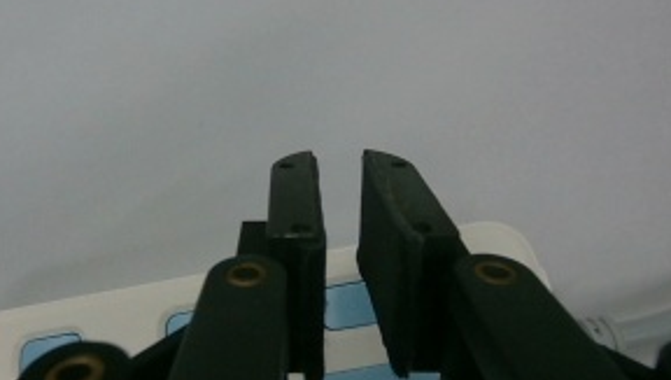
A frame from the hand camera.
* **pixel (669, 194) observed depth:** 6.8 inches
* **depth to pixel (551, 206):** 6.8 inches
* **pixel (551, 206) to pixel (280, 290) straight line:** 5.1 inches
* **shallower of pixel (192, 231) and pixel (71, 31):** pixel (192, 231)
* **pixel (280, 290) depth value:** 2.7 inches
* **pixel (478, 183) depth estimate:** 6.9 inches
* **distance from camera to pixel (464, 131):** 7.2 inches
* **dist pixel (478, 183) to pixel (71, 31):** 7.0 inches
